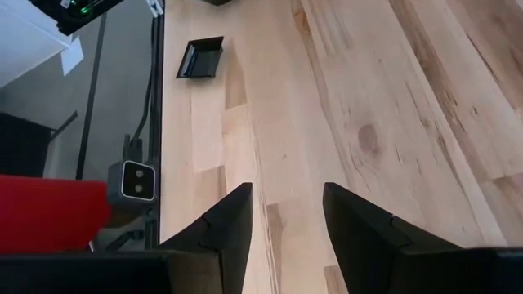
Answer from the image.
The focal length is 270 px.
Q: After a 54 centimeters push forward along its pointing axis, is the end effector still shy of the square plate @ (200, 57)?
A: Nope.
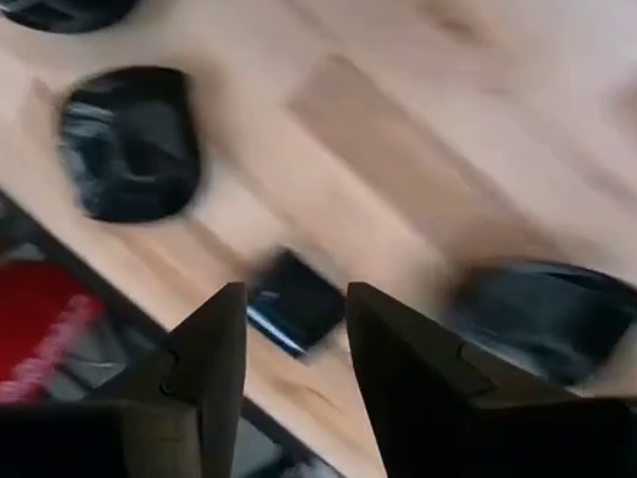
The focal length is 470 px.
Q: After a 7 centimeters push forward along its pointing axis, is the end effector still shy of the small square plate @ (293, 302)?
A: Yep.
